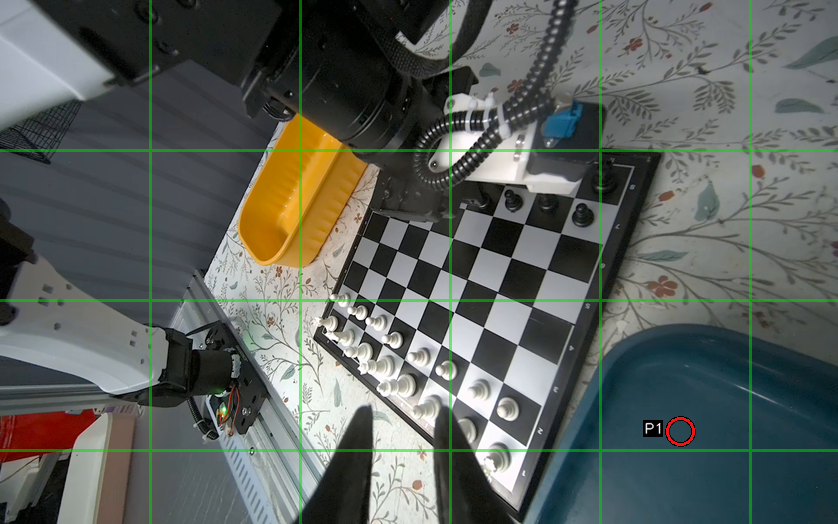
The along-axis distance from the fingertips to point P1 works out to 0.059 m.
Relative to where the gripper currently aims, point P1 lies 0.182 m to the right and 0.095 m down.
